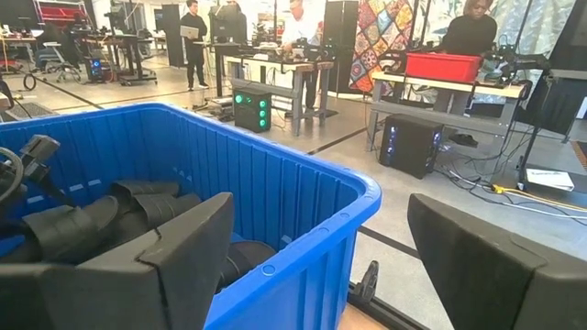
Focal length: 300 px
the bin at (306,201) forward offset from fingertips along the gripper's axis: 0.256m
